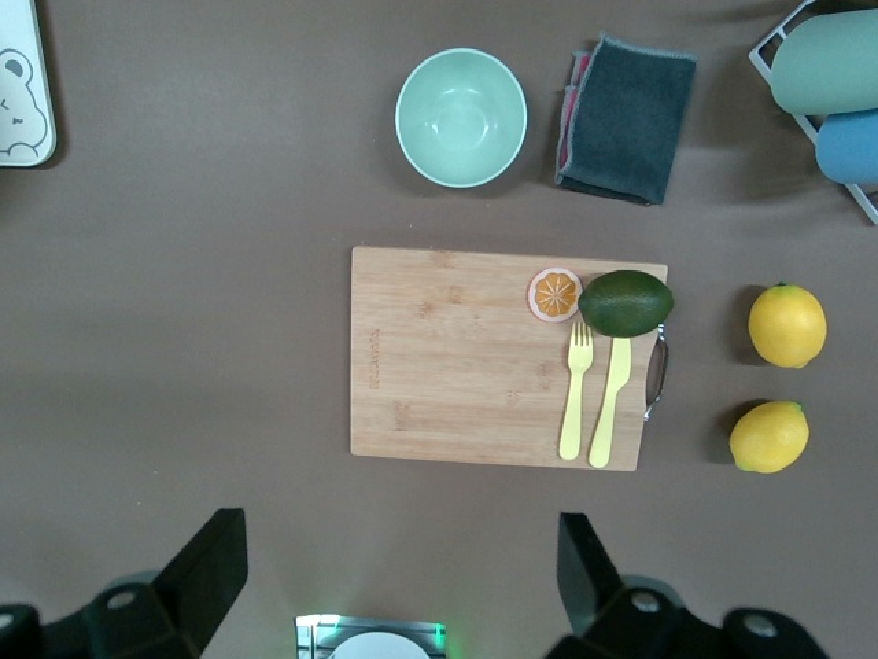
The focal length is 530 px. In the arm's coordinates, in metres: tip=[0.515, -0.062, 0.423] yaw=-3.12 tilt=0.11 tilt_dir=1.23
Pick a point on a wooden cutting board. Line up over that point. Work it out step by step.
Wooden cutting board: pixel (467, 350)
Spot straight below the gripper: (443, 302)
Error right in the image ≈ 0.024 m
Error up in the image ≈ -0.053 m
Image right, in the arm's axes = (cos(yaw), sin(yaw)) = (cos(-3.12), sin(-3.12)) = (-1.000, -0.022)
Image up, in the arm's axes = (-sin(yaw), cos(yaw)) = (0.022, -1.000)
Move = error right × image right + error up × image up = 0.024 × (-1.000, -0.022) + (-0.053) × (0.022, -1.000) = (-0.025, 0.052) m
New position = tip + move = (0.515, -0.062) + (-0.025, 0.052) = (0.490, -0.010) m
Length of the move = √((-0.025)² + 0.052²) = 0.058 m
Already lined up (within 0.02 m)? 0.058 ≥ 0.02, so no
